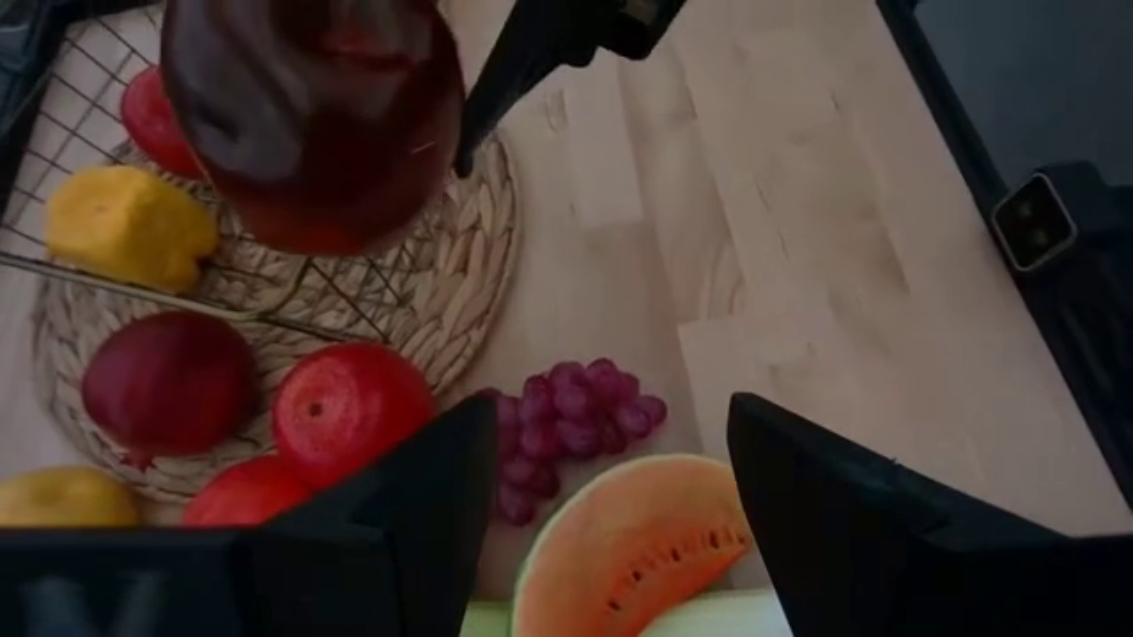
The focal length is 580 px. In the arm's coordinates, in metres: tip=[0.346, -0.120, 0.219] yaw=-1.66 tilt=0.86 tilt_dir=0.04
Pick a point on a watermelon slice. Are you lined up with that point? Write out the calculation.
Watermelon slice: pixel (647, 537)
Going straight down, the gripper lands at: (649, 549)
Error right in the image ≈ -0.001 m
Error up in the image ≈ 0.006 m
Image right, in the arm's axes = (cos(yaw), sin(yaw)) = (cos(-1.66), sin(-1.66)) = (-0.089, -0.996)
Image up, in the arm's axes = (-sin(yaw), cos(yaw)) = (0.996, -0.089)
Move = error right * image right + error up * image up = -0.001 * (-0.089, -0.996) + 0.006 * (0.996, -0.089) = (0.006, 0.000) m
New position = tip + move = (0.346, -0.120) + (0.006, 0.000) = (0.352, -0.120) m
Distance to move = sqrt(0.006^2 + 0.000^2) = 0.006 m
Lined up (within 0.02 m)? 0.006 < 0.02, so yes
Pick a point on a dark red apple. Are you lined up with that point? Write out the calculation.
Dark red apple: pixel (170, 395)
Going straight down, the gripper lands at: (649, 549)
Error right in the image ≈ -0.242 m
Error up in the image ≈ 0.073 m
Image right, in the arm's axes = (cos(yaw), sin(yaw)) = (cos(-1.66), sin(-1.66)) = (-0.089, -0.996)
Image up, in the arm's axes = (-sin(yaw), cos(yaw)) = (0.996, -0.089)
Move = error right * image right + error up * image up = -0.242 * (-0.089, -0.996) + 0.073 * (0.996, -0.089) = (0.094, 0.235) m
New position = tip + move = (0.346, -0.120) + (0.094, 0.235) = (0.440, 0.115) m
Distance to move = sqrt(0.094^2 + 0.235^2) = 0.253 m
Lined up (within 0.02 m)? 0.253 >= 0.02, so no
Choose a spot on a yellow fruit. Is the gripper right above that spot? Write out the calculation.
Yellow fruit: pixel (131, 229)
Going straight down, the gripper lands at: (649, 549)
Error right in the image ≈ -0.296 m
Error up in the image ≈ 0.177 m
Image right, in the arm's axes = (cos(yaw), sin(yaw)) = (cos(-1.66), sin(-1.66)) = (-0.089, -0.996)
Image up, in the arm's axes = (-sin(yaw), cos(yaw)) = (0.996, -0.089)
Move = error right * image right + error up * image up = -0.296 * (-0.089, -0.996) + 0.177 * (0.996, -0.089) = (0.203, 0.279) m
New position = tip + move = (0.346, -0.120) + (0.203, 0.279) = (0.549, 0.159) m
Distance to move = sqrt(0.203^2 + 0.279^2) = 0.345 m
Lined up (within 0.02 m)? 0.345 >= 0.02, so no
